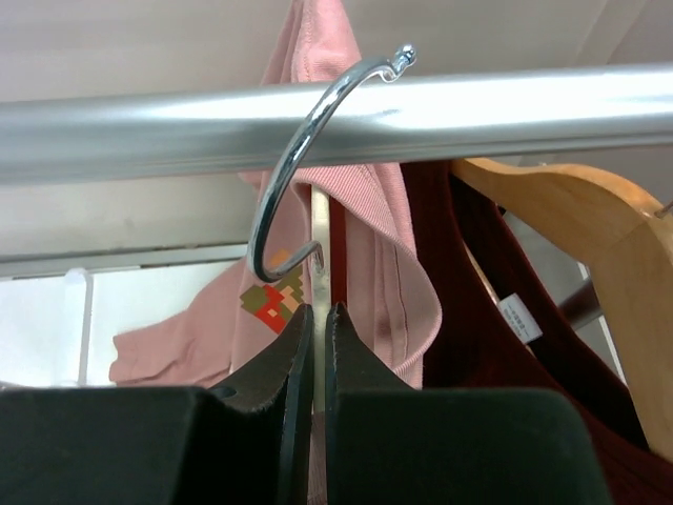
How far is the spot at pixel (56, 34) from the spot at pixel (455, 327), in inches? 15.0
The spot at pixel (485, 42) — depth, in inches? 14.7
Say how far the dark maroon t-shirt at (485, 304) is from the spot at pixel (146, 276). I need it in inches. 19.8
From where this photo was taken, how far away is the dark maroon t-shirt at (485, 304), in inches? 10.6
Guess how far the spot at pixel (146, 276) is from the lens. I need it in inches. 23.8
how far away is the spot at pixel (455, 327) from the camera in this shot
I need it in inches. 12.0
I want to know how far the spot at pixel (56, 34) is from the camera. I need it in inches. 12.7
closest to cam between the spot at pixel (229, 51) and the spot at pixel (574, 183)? spot at pixel (574, 183)
